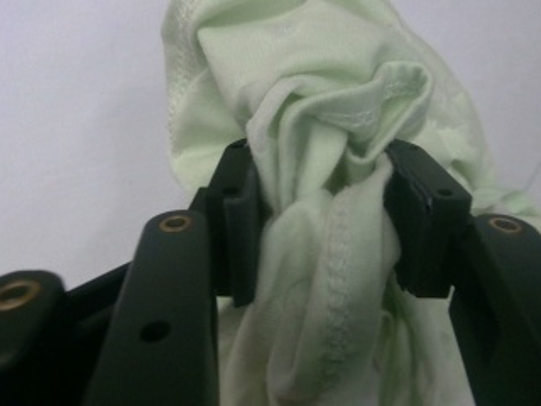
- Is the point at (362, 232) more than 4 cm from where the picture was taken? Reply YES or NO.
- YES
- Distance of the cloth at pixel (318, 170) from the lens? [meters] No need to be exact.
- 0.10 m.
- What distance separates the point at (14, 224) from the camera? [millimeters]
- Approximately 151 mm.
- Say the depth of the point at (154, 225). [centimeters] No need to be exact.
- 8 cm or so.
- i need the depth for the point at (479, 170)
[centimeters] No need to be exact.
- The depth is 13 cm.
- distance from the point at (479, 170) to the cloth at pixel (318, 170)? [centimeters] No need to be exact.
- 7 cm
